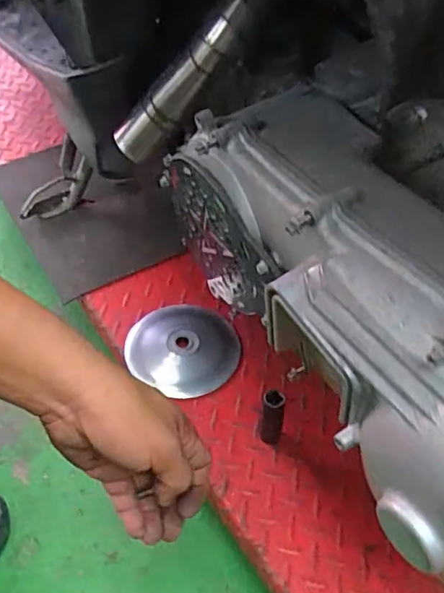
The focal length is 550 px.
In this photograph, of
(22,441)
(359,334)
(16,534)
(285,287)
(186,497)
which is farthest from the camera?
(22,441)

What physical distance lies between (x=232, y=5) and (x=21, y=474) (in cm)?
59.1

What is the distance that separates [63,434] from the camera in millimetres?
357

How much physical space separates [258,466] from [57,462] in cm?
30.1

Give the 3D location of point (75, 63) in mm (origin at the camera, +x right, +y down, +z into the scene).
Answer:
(-130, -204, 505)

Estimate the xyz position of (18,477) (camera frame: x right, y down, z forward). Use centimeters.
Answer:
(-26.7, 23.6, 70.3)

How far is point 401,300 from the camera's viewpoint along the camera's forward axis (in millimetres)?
311

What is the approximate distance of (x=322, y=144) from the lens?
416 millimetres

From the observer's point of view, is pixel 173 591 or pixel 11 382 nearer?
pixel 11 382

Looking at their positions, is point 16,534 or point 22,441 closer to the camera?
point 16,534

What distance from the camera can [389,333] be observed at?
0.306 m

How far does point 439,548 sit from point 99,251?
1.919 ft

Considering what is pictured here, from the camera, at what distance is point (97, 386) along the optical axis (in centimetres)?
34.4

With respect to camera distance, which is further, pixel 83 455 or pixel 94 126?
pixel 94 126

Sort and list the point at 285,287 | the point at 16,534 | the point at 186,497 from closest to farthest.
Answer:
the point at 285,287 < the point at 186,497 < the point at 16,534

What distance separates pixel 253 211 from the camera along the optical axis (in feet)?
1.346

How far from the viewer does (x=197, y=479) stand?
0.411 metres

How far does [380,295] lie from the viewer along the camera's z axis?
0.318 m

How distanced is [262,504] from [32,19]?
0.749m

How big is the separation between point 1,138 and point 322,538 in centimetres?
81.8

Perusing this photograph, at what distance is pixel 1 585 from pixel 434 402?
1.859ft

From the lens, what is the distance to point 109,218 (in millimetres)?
815

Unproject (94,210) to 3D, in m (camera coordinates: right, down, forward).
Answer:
(-0.189, -0.126, 0.827)
